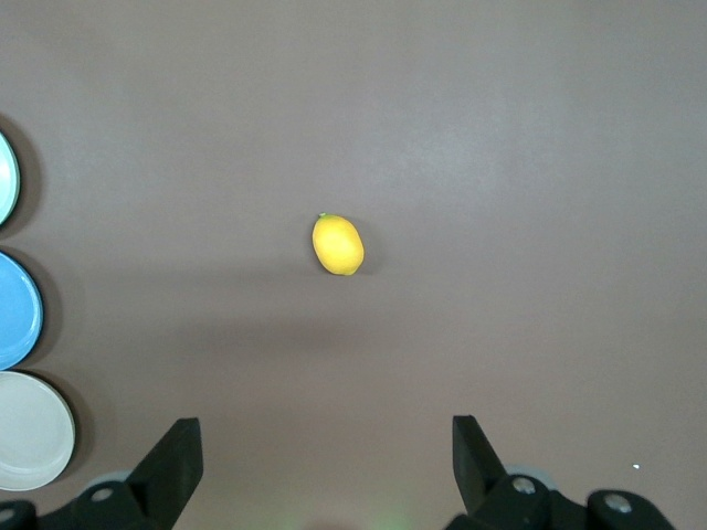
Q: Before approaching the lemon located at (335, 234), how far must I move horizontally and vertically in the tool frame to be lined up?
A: Shift 1.2 centimetres left and 5.6 centimetres up.
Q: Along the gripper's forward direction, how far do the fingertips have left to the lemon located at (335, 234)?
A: 39.3 centimetres in the pointing direction.
